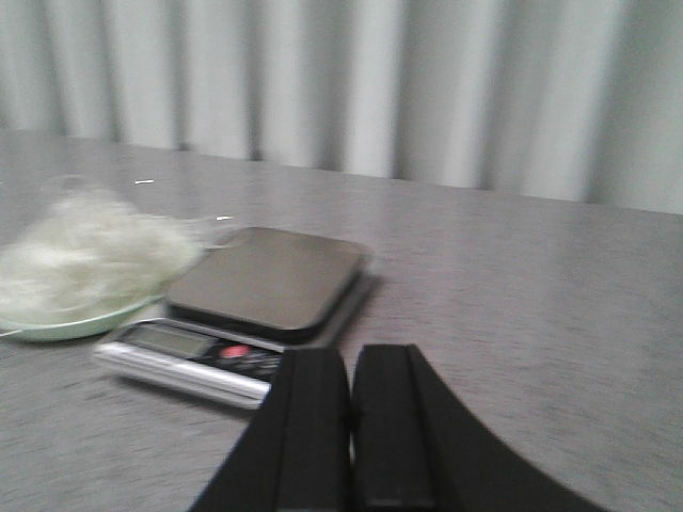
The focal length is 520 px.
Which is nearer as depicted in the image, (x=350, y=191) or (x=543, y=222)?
(x=543, y=222)

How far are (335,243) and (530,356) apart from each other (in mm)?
188

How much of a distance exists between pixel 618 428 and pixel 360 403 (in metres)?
0.309

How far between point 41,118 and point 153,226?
68.7cm

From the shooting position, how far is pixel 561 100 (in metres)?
0.646

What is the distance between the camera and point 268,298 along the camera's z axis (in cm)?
39.9

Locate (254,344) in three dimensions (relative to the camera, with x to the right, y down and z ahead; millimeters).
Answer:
(-59, 70, 369)

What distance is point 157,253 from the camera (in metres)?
0.447

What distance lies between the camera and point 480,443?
0.075 meters

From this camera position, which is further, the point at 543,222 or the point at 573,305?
the point at 543,222

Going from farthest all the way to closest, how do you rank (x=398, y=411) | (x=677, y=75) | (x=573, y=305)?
1. (x=677, y=75)
2. (x=573, y=305)
3. (x=398, y=411)

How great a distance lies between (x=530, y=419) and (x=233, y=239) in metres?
0.289

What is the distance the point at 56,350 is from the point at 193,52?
1.748 feet

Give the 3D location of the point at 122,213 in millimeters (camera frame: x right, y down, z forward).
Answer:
(-186, -26, 455)

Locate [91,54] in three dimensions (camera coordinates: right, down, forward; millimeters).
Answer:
(-411, -314, 881)

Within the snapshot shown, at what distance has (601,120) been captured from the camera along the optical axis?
2.073 ft

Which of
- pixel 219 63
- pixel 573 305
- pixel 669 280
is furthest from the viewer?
pixel 219 63

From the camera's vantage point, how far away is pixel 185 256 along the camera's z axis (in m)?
0.465

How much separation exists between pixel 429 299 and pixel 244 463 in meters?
0.404

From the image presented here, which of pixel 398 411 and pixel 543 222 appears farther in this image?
pixel 543 222

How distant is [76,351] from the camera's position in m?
0.399

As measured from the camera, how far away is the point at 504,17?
24.57 inches

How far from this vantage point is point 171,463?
0.307m
